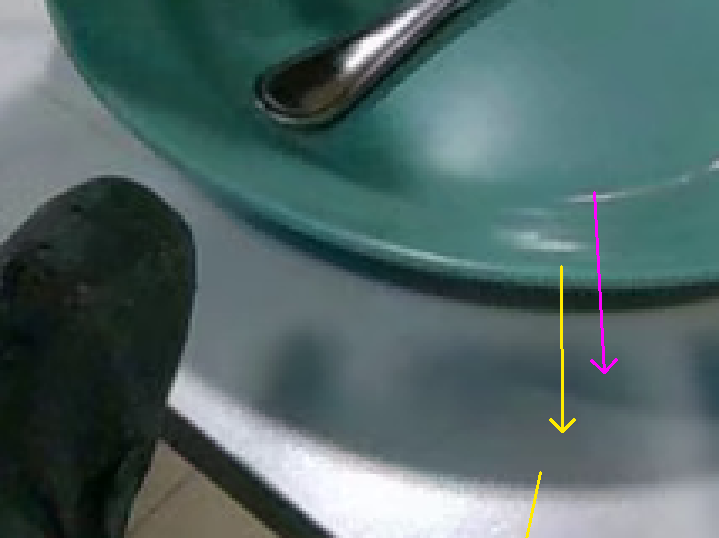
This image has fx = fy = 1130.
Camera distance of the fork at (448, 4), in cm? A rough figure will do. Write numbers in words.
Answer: twenty-seven centimetres
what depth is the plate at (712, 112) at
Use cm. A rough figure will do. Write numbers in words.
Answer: twenty-six centimetres
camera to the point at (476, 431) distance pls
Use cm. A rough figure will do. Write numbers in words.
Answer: twenty-one centimetres
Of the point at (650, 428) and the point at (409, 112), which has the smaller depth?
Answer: the point at (650, 428)
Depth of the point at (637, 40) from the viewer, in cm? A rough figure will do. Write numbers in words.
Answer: twenty-seven centimetres
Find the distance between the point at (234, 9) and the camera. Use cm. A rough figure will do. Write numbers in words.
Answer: twenty-seven centimetres
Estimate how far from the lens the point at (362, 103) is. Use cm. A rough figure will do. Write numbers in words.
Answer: twenty-six centimetres
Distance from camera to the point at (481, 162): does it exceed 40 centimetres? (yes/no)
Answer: no
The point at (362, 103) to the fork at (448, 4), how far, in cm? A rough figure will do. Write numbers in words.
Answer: four centimetres
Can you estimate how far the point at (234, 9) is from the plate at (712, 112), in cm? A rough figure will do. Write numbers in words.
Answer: twelve centimetres
